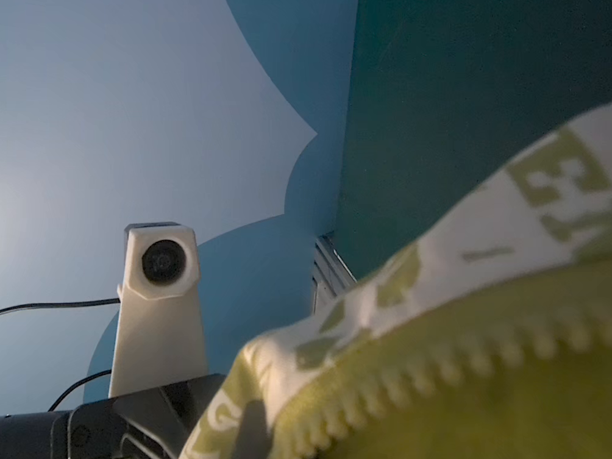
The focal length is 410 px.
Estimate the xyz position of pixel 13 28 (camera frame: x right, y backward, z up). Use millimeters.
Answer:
(-341, -424, 218)

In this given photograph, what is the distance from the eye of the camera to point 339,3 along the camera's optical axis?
0.529 meters

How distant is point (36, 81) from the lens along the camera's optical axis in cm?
45.5

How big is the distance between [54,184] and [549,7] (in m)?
0.552

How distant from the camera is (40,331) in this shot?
1.952 ft

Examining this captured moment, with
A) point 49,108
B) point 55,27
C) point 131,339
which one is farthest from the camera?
point 49,108

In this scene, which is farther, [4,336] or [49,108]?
[4,336]

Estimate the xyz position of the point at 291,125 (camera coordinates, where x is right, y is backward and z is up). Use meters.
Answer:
(-0.023, -0.585, 0.144)

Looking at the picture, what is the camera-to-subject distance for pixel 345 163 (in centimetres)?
56.4

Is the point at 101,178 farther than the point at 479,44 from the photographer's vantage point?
Yes

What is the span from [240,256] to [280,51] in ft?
0.976

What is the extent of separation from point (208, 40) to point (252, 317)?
1.387 ft

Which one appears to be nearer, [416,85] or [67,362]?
[416,85]

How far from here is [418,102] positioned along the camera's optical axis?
15.73 inches

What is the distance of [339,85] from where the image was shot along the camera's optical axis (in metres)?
0.580

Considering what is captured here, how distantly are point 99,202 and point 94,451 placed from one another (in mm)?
445

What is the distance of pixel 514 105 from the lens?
295 mm

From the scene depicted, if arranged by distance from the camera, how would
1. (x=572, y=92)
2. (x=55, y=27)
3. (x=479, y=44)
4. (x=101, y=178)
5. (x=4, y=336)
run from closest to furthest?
(x=572, y=92) → (x=479, y=44) → (x=55, y=27) → (x=101, y=178) → (x=4, y=336)

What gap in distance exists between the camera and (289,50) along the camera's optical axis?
0.537m

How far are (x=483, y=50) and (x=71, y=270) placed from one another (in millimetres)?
568

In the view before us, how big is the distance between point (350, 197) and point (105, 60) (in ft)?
1.162

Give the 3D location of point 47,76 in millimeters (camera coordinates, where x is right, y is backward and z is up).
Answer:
(-317, -456, 176)

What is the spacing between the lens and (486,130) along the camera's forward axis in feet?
1.056
